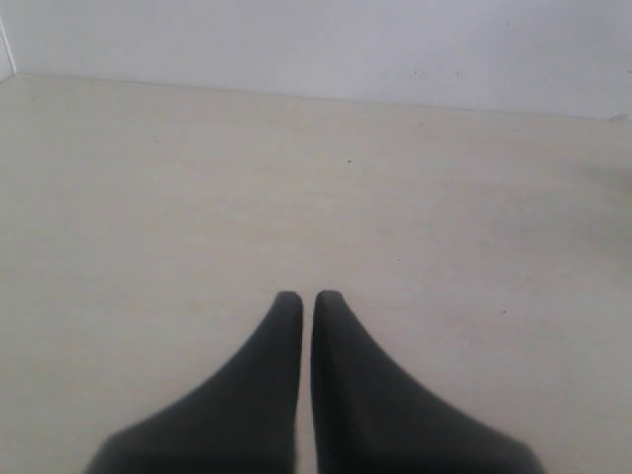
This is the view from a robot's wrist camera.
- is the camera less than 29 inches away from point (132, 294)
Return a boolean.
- True
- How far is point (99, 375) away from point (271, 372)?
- 10.2 inches
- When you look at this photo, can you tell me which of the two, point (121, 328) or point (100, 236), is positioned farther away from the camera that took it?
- Point (100, 236)
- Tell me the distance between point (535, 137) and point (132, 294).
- 19.2 inches
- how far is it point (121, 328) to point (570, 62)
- 23.1 inches
